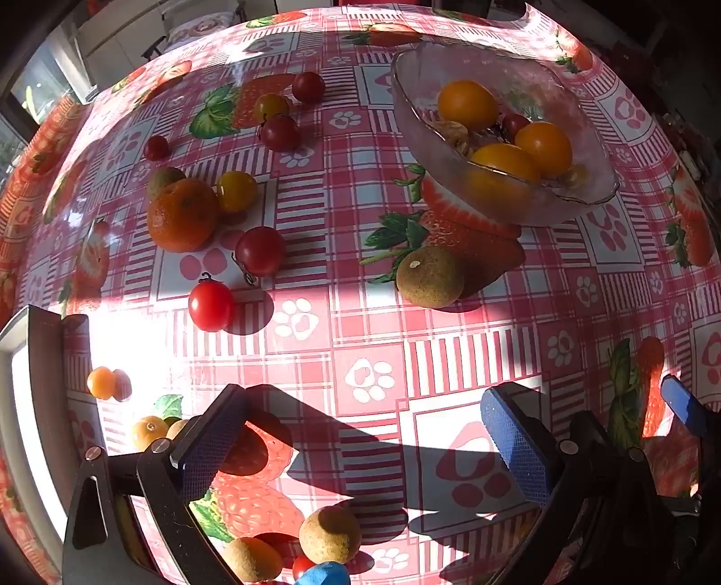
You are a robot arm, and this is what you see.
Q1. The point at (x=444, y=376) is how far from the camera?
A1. 4.4 in

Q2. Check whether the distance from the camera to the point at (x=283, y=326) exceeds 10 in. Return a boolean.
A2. false

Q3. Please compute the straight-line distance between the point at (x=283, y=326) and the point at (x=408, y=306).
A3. 2.2 in

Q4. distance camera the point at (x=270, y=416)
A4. 4.3 in

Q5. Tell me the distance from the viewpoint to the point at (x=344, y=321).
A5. 4.6 in

